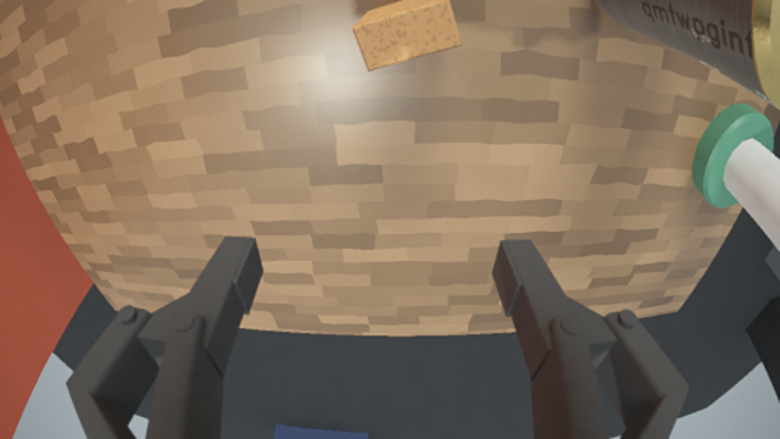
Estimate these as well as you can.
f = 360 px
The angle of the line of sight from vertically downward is 39 deg.
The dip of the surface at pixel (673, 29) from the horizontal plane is 90 deg.
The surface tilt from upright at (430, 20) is 90 deg.
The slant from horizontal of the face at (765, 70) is 44 deg.
